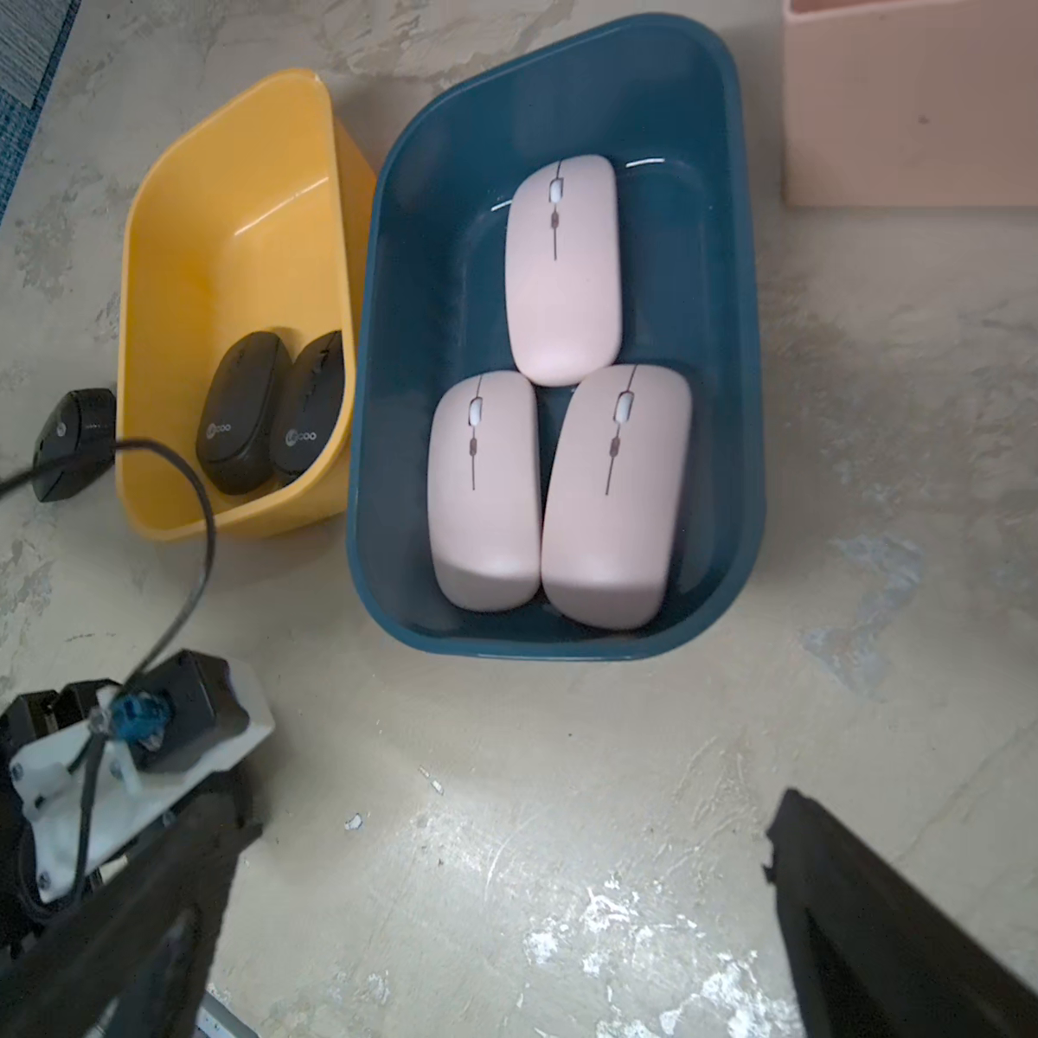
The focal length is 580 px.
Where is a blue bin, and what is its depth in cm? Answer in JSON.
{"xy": [628, 92], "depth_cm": 26.3}
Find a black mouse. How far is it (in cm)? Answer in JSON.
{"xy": [242, 398], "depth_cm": 35.5}
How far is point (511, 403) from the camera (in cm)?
28.3
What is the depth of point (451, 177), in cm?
31.6
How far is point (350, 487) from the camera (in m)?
0.256
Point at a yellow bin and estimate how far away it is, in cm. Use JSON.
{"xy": [247, 228], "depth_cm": 41.6}
